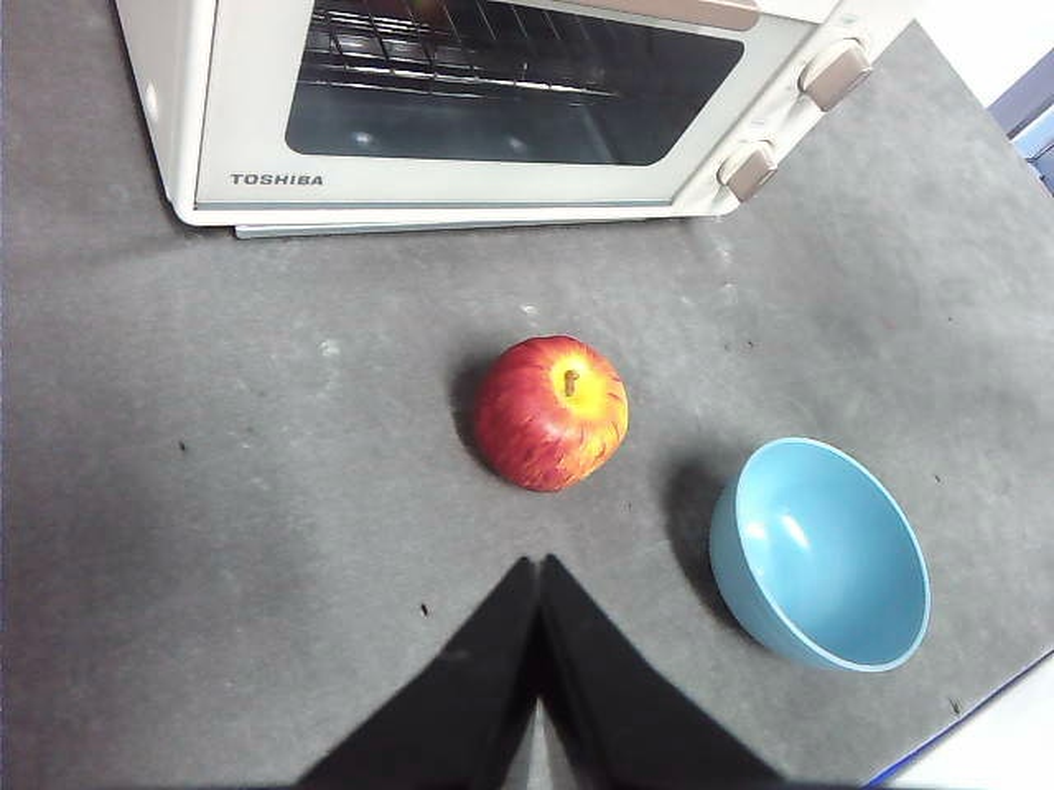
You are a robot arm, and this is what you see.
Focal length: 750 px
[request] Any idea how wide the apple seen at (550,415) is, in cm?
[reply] Approximately 7.7cm.
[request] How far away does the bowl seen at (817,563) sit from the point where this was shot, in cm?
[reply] Depth: 42.8cm.
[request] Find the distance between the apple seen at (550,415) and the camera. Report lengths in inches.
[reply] About 13.5in from the camera.
